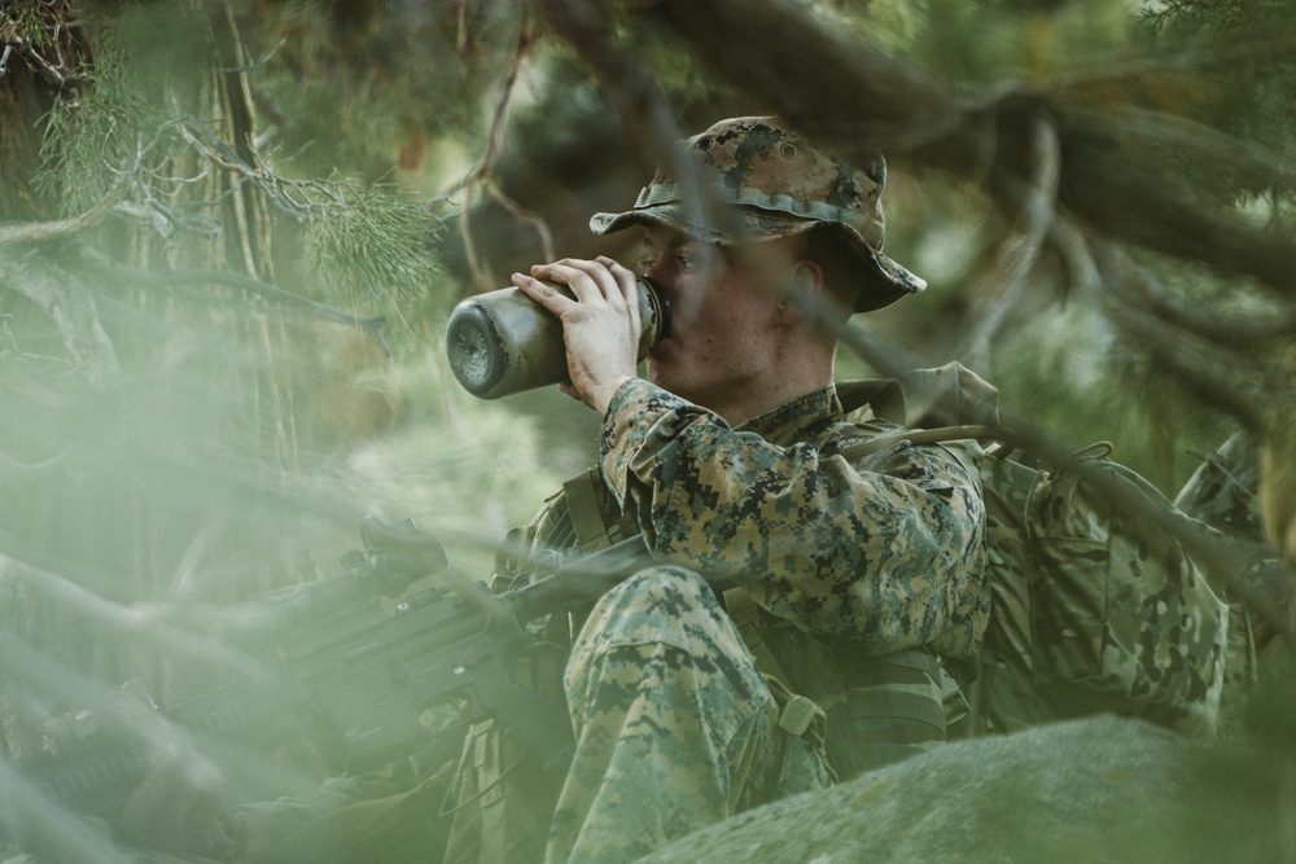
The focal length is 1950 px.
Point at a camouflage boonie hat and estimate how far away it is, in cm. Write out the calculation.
Location: (779, 200)
Edges: (657, 171), (924, 283)
Span in pixels = √((924 − 657)² + (283 − 171)²) = 290 px
Physical span ≈ 28.5 cm
Depth = focal length × physical span / span in pixels = 1950 × 28.5 / 290 = 191.6 cm
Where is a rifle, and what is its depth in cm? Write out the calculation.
Location: (357, 672)
Edges: (30, 781), (647, 558)
Span in pixels = √((647 − 30)² + (781 − 558)²) = 656 px
Physical span ≈ 61.6 cm
Depth = focal length × physical span / span in pixels = 1950 × 61.6 / 656 = 183.1 cm
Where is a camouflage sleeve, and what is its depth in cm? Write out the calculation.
Location: (802, 522)
Edges: (603, 447), (979, 587)
Span in pixels = √((979 − 603)² + (587 − 447)²) = 401 px
Physical span ≈ 33.8 cm
Depth = focal length × physical span / span in pixels = 1950 × 33.8 / 401 = 164.4 cm
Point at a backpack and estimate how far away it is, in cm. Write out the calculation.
Location: (1080, 583)
Edges: (935, 371), (1194, 733)
Span in pixels = √((1194 − 935)² + (733 − 371)²) = 445 px
Physical span ≈ 39.5 cm
Depth = focal length × physical span / span in pixels = 1950 × 39.5 / 445 = 173.1 cm
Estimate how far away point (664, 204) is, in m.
1.896
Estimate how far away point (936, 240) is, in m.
2.261
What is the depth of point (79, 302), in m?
2.232
